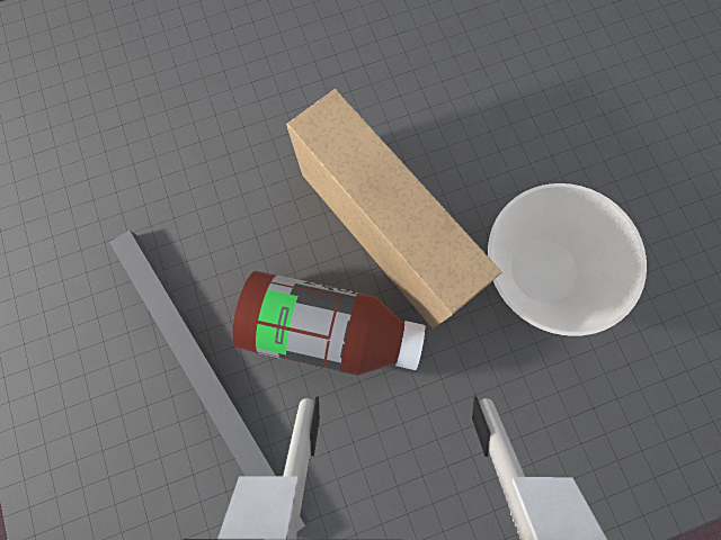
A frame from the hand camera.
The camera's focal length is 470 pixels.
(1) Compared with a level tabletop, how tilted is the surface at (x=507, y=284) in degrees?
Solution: 55
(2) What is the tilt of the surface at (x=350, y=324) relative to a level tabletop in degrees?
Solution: 6
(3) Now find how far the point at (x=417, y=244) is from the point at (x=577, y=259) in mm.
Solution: 143
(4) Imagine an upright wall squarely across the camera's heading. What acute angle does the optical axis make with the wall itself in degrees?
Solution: 13
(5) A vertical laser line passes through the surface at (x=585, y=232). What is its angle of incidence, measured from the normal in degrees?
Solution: 54
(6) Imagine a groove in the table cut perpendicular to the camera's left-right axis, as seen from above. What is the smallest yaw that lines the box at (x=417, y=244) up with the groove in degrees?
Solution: 36
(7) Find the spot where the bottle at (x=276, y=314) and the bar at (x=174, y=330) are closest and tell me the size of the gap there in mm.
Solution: 25
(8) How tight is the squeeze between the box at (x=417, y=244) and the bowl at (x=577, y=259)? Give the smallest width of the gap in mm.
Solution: 4
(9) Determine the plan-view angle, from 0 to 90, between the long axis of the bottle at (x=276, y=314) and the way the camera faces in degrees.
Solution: 75
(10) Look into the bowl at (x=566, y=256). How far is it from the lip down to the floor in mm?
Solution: 39
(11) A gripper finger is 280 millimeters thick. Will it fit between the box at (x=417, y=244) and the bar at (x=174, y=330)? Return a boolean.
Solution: false
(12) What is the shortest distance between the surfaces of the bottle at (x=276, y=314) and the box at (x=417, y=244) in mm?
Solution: 7
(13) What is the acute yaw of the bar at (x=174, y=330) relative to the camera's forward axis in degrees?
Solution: 31
